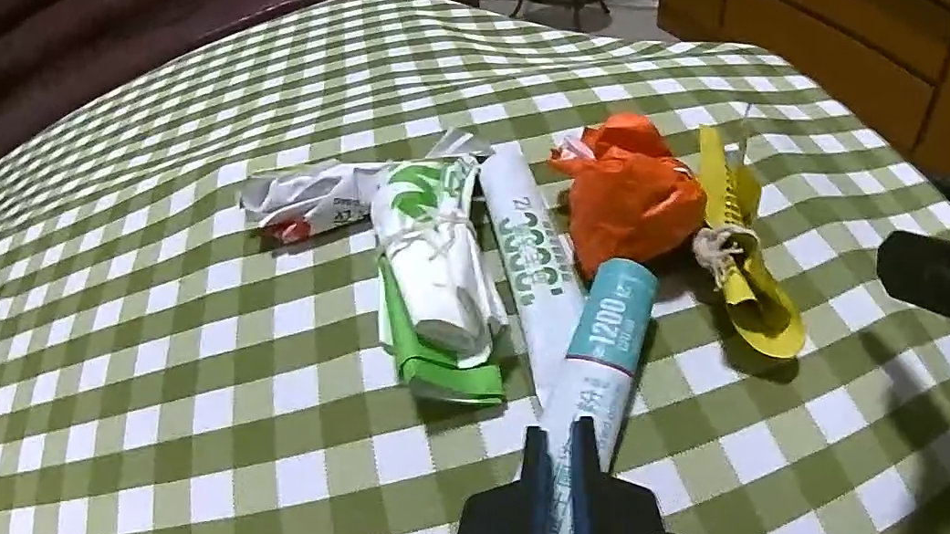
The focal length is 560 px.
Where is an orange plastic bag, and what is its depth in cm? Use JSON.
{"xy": [638, 203], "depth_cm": 15.1}
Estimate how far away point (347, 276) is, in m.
0.178
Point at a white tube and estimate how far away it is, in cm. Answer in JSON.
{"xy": [537, 265], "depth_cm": 16.7}
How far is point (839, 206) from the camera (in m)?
0.195
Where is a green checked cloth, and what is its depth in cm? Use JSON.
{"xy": [95, 422], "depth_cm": 13.6}
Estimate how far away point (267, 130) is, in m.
0.251
